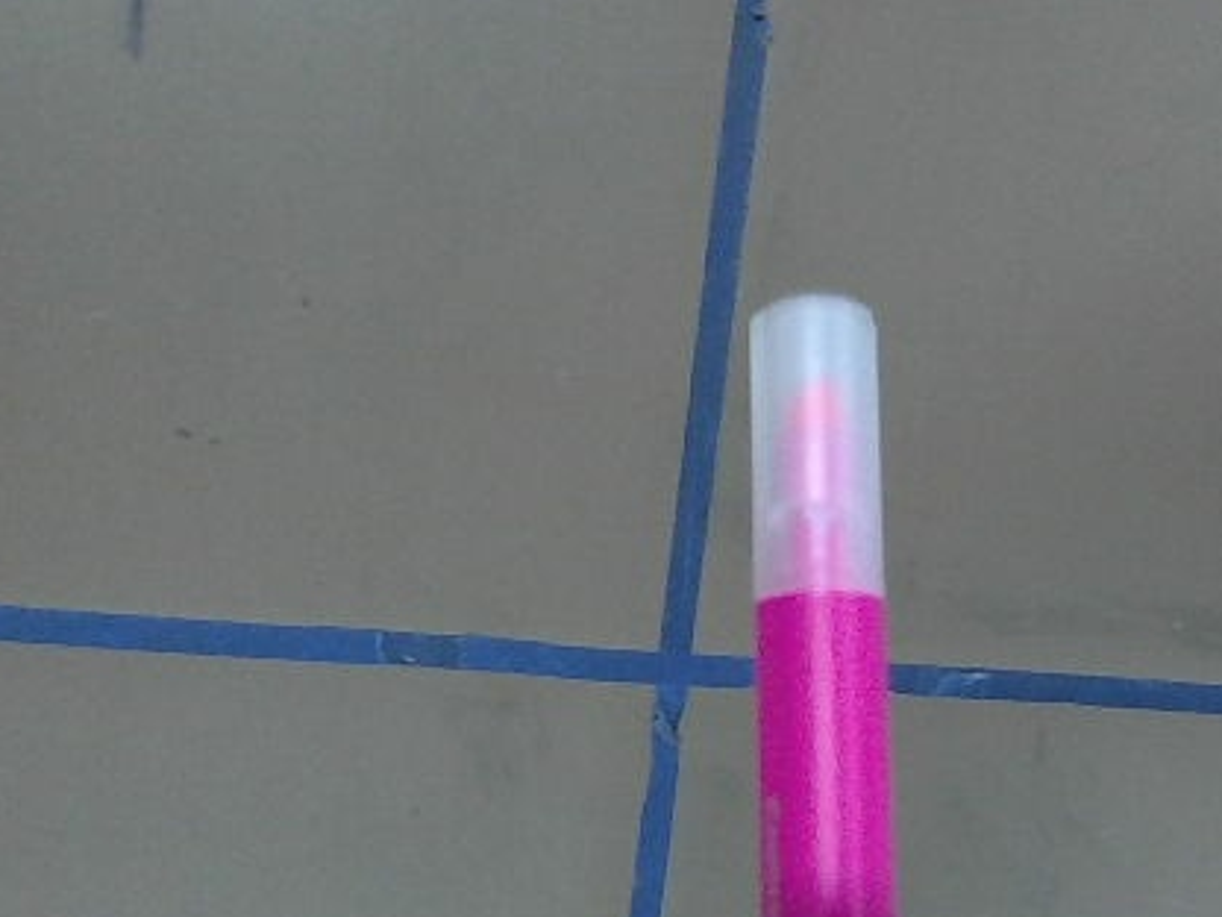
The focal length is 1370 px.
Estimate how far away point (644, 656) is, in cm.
40.1
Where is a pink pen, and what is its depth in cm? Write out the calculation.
Location: (815, 342)
Edge pixels: (760, 795), (887, 790)
Size in the image = √((887 - 760)² + (795 - 790)²) = 127 px
True size ≈ 1.5 cm
Depth = focal length · true size / size in the image = 1370 · 1.5 / 127 = 16.2 cm
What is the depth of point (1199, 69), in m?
0.39
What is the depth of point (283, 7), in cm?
34.3
